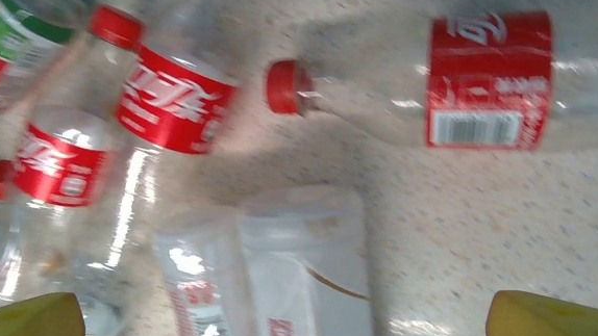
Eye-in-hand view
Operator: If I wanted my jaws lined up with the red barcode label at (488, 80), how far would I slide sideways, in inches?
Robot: 3.2 right
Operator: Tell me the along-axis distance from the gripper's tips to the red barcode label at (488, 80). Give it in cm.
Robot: 9.1
